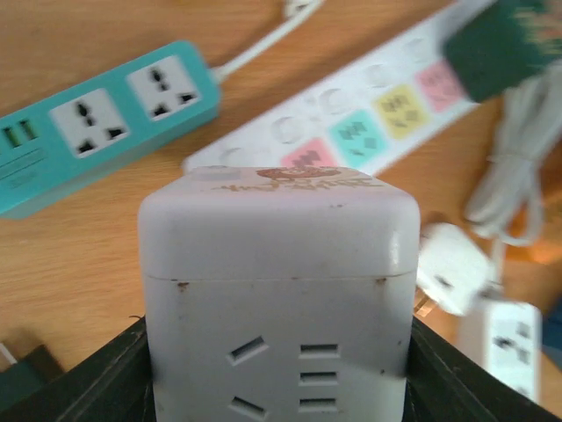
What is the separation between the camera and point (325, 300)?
0.065m

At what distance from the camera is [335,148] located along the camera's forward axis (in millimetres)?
241

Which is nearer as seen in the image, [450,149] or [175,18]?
[175,18]

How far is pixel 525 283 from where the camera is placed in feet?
0.999

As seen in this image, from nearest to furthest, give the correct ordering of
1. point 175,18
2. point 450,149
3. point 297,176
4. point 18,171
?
point 297,176 < point 18,171 < point 175,18 < point 450,149

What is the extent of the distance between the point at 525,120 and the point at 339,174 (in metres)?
0.287

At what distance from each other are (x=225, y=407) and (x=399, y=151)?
0.223m

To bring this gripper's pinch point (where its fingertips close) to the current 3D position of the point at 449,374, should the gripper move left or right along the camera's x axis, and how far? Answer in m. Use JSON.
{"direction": "right", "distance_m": 0.029}

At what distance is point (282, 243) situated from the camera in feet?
0.204

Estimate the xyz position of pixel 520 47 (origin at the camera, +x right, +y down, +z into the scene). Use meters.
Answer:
(0.155, -0.103, 0.218)

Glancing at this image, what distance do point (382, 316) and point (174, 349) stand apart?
4.1 cm

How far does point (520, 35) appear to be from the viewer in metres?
0.214

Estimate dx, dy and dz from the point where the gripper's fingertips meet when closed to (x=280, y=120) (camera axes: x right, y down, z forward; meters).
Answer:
(0.001, -0.093, 0.138)

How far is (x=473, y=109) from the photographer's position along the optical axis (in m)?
0.305

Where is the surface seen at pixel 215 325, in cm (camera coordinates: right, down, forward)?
(-1.2, 2.2, 6.5)

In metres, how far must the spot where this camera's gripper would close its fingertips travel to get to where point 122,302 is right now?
0.175

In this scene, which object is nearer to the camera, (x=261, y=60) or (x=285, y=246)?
(x=285, y=246)

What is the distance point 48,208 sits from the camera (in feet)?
0.737

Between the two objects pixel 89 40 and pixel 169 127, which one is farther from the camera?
pixel 89 40

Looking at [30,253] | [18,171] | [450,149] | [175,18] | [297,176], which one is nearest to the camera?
[297,176]

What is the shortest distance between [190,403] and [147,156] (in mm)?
202

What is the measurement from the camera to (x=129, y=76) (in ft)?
0.697

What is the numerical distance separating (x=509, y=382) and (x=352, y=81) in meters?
0.257

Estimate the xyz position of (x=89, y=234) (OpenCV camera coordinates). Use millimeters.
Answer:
(-127, 17, 229)

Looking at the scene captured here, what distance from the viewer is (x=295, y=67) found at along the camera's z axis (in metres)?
0.270

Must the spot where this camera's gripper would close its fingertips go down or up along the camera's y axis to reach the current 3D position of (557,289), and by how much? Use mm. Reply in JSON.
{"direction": "down", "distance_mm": 40}
